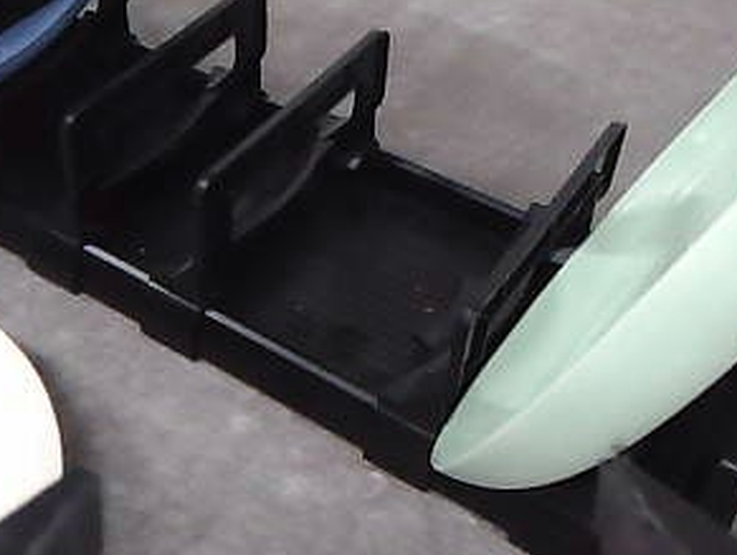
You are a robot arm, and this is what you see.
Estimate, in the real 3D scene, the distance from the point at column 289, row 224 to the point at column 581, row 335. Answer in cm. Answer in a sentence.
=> The straight-line distance between the point at column 289, row 224 and the point at column 581, row 335 is 12.1 centimetres.
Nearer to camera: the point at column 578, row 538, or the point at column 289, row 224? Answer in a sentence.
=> For the point at column 578, row 538 versus the point at column 289, row 224, closer to the camera is the point at column 578, row 538.
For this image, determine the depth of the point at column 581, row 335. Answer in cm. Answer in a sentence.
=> In camera coordinates, the point at column 581, row 335 has a depth of 36.7 centimetres.
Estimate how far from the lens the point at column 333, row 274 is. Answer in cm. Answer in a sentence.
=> The depth at the point at column 333, row 274 is 41.6 centimetres.
